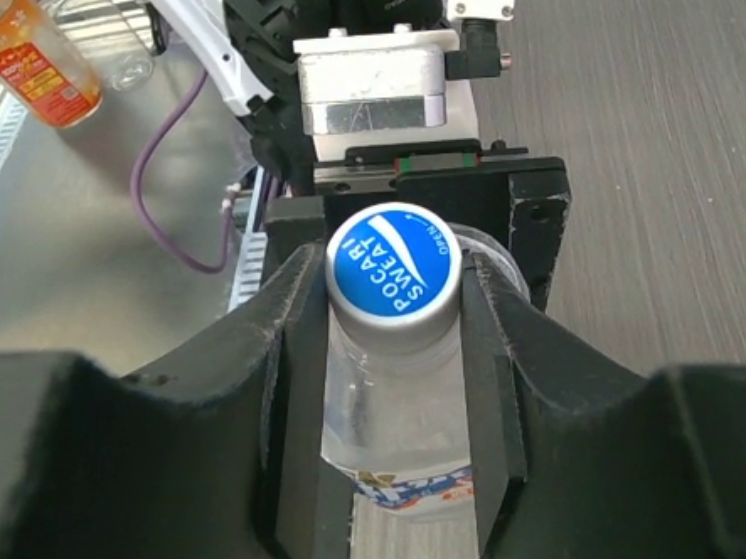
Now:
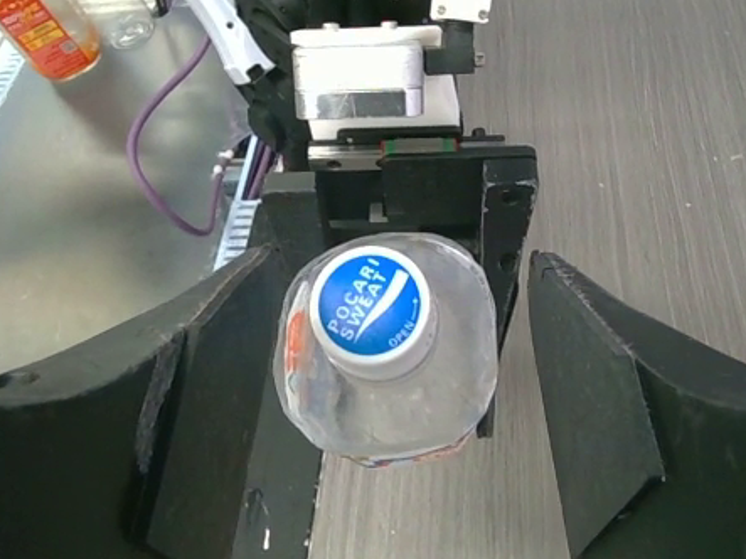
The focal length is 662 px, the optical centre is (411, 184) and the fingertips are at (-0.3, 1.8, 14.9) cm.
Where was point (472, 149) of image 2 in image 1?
[494, 163]
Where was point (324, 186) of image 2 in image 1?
[333, 211]
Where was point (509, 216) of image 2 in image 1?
[539, 235]
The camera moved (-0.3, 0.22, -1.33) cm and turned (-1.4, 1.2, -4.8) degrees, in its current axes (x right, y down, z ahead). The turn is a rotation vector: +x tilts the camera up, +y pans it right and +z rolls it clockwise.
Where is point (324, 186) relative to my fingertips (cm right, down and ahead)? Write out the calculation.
In image 1: (333, 211)
Lens distortion: small
Corrected for the turn = (333, 211) rotated by (1.4, -1.2, 4.8) degrees = (318, 188)
Disparity in x = 318 − 324 = -6 px, too small to triangulate
Depth ≈ 26.9 cm
Right of the camera = (x − centre x) × depth / focal length = (324 − 411) × 26.9 / 662 = -3.5 cm
Down from the camera = (y − centre y) × depth / focal length = (186 − 184) × 26.9 / 662 = 0.1 cm
From the fingertips = (right, down, depth) − fingertips = (-3.5, 0.1, 26.9) − (-0.3, 1.8, 14.9) = (-3.2, -1.7, 12.0) cm
Between the fingers? no
